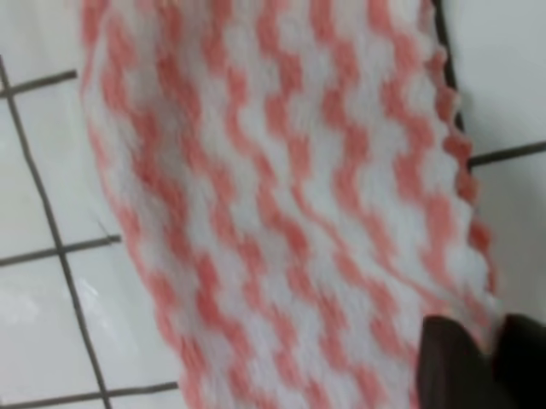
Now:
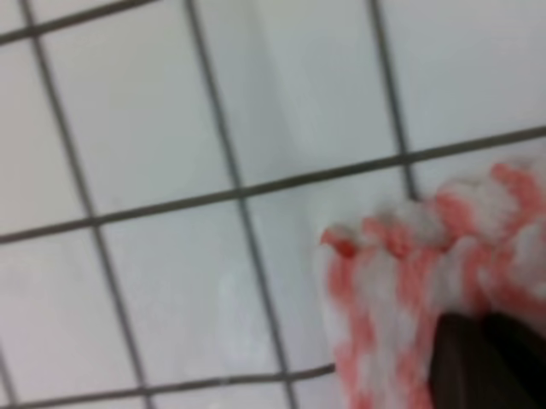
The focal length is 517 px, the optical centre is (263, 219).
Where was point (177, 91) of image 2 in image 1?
out of view
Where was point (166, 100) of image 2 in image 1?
out of view
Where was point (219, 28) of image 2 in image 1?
out of view
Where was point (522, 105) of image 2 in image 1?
out of view
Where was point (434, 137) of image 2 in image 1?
out of view
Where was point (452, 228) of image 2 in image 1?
out of view
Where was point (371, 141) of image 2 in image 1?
out of view
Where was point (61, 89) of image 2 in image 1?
out of view
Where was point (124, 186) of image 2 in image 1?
out of view
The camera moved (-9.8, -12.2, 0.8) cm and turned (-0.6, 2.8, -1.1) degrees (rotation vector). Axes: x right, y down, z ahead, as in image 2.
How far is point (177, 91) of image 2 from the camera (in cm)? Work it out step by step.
In image 1: out of view, so can't triangulate
Estimated depth ≈ 12.0 cm
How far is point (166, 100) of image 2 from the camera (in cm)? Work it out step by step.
In image 1: out of view, so can't triangulate
Estimated depth ≈ 12.1 cm
